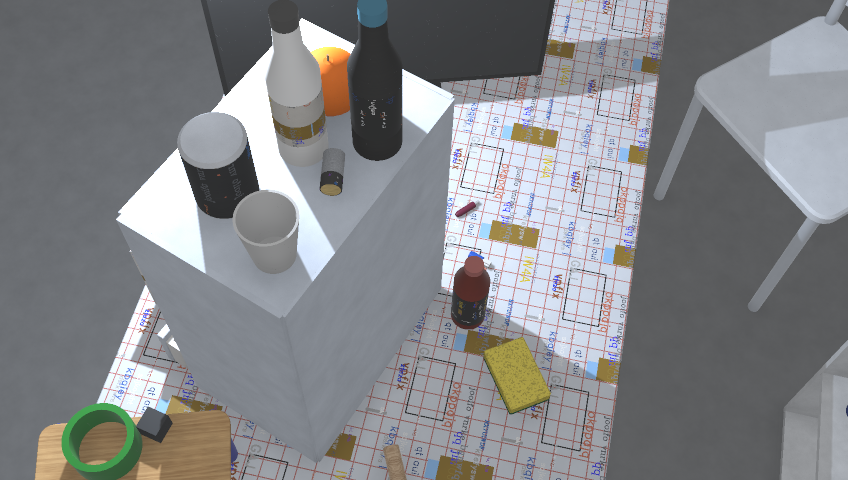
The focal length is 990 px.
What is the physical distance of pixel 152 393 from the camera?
156.5 cm

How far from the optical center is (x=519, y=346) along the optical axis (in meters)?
1.588

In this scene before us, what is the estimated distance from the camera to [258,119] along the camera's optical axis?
3.936ft

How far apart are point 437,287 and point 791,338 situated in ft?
3.888

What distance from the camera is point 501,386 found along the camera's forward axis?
5.096ft

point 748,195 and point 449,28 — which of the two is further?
point 748,195

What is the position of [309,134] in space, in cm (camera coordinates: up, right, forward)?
(11.9, -12.9, 111.6)

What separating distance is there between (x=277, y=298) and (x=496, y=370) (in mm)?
577

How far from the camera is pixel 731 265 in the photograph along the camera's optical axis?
2518 millimetres

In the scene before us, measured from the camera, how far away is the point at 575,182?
1.778m

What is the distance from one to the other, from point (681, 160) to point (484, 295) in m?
1.324

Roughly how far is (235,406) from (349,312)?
36.1cm

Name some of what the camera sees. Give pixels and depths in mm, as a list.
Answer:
- battery (332, 172): 1132 mm

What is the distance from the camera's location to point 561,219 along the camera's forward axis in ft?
5.705

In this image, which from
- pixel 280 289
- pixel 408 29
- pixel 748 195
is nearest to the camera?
pixel 280 289

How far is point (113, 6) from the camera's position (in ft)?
9.569

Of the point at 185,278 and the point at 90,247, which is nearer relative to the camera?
the point at 185,278

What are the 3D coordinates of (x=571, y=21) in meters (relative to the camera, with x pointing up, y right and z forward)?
(0.435, 0.294, 1.970)
